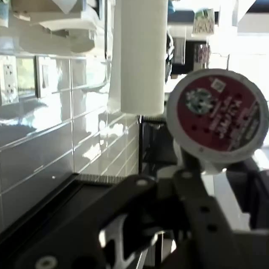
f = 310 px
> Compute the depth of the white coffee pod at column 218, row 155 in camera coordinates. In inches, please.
5.3in
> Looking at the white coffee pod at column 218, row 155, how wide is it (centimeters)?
4.5cm
